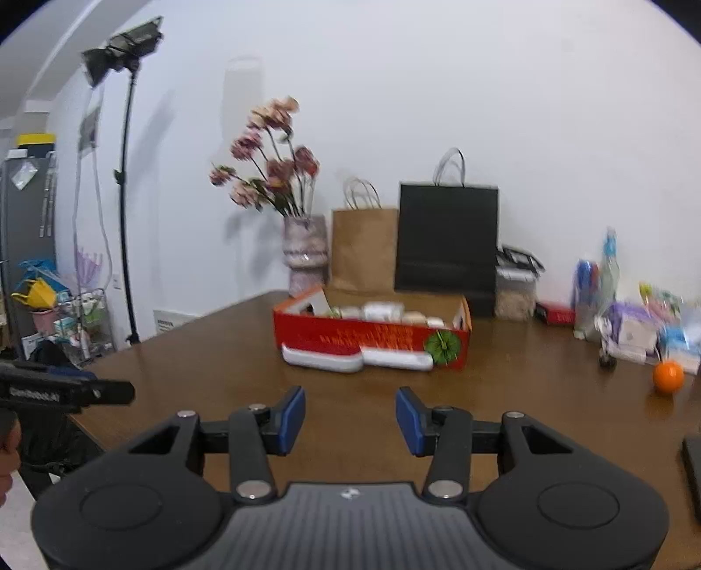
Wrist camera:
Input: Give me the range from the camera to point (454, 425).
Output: roughly 8.6 centimeters
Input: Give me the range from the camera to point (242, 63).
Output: roughly 91.6 centimeters
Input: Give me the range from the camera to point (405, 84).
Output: roughly 77.0 centimeters
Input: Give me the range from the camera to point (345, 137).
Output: roughly 88.1 centimeters
